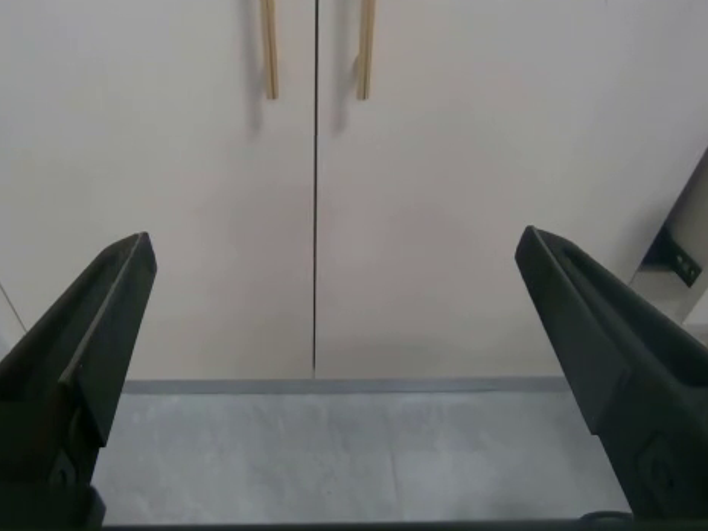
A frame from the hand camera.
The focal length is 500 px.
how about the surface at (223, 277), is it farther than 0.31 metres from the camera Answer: Yes.
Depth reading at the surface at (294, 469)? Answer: The depth is 0.732 metres.
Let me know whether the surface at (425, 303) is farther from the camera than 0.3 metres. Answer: Yes.
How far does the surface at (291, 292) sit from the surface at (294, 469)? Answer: Approximately 0.303 metres.
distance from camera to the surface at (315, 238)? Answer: Roughly 0.545 metres from the viewpoint.
